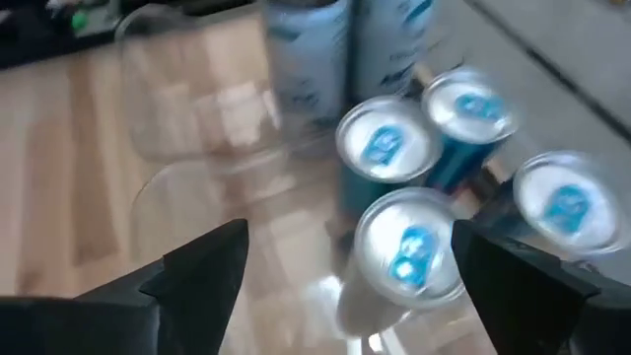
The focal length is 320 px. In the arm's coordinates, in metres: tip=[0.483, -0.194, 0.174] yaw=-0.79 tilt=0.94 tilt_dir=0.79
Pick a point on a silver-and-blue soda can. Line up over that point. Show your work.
Silver-and-blue soda can: at (467, 109)
Spot straight below the gripper: (336, 320)
Error right in the image ≈ 0.070 m
Error up in the image ≈ 0.083 m
Image right, in the arm's axes = (cos(yaw), sin(yaw)) = (cos(-0.79), sin(-0.79)) = (0.704, -0.710)
Image up, in the arm's axes = (-sin(yaw), cos(yaw)) = (0.710, 0.704)
Move = error right × image right + error up × image up = 0.070 × (0.704, -0.710) + 0.083 × (0.710, 0.704) = (0.108, 0.009) m
New position = tip + move = (0.483, -0.194) + (0.108, 0.009) = (0.591, -0.185) m
Length of the move = √(0.108² + 0.009²) = 0.108 m
Lined up before the move (within 0.02 m)? 0.108 ≥ 0.02, so no
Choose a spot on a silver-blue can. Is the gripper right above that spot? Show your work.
Silver-blue can: at (306, 24)
Spot straight below the gripper: (336, 320)
Error right in the image ≈ -0.020 m
Error up in the image ≈ 0.148 m
Image right, in the arm's axes = (cos(yaw), sin(yaw)) = (cos(-0.79), sin(-0.79)) = (0.704, -0.710)
Image up, in the arm's axes = (-sin(yaw), cos(yaw)) = (0.710, 0.704)
Move = error right × image right + error up × image up = -0.020 × (0.704, -0.710) + 0.148 × (0.710, 0.704) = (0.091, 0.118) m
New position = tip + move = (0.483, -0.194) + (0.091, 0.118) = (0.574, -0.076) m
Length of the move = √(0.091² + 0.118²) = 0.149 m
Lined up (within 0.02 m)? 0.149 ≥ 0.02, so no
